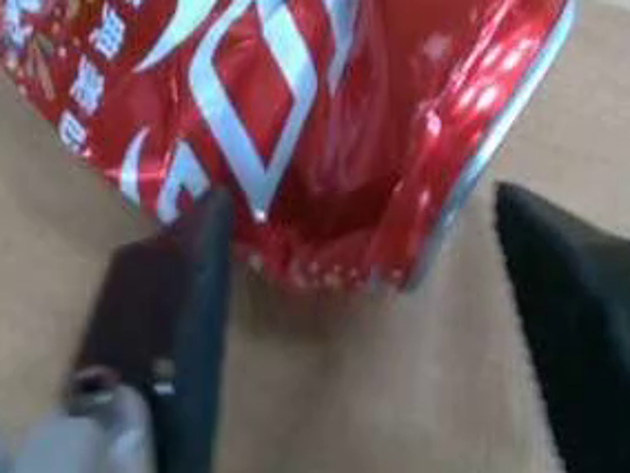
point 486,407 depth (mm): 139
farther item, point 143,307 vs point 171,1: point 171,1
measured depth of point 393,312 (mm): 146
